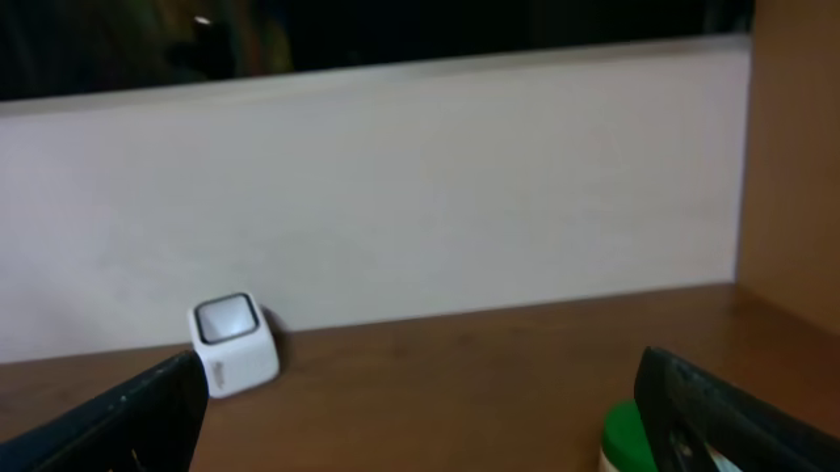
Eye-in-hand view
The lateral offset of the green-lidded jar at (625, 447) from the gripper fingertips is 14.1 cm to the right.
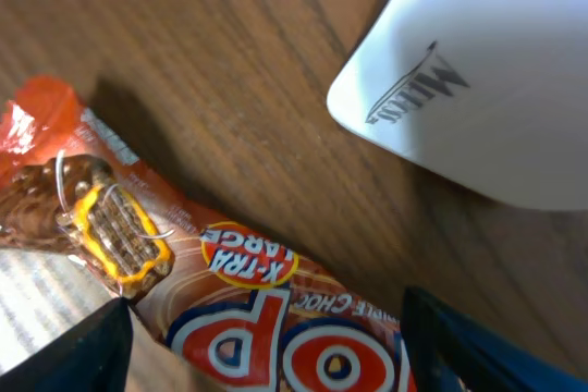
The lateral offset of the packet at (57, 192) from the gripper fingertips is 4.9 cm to the left.
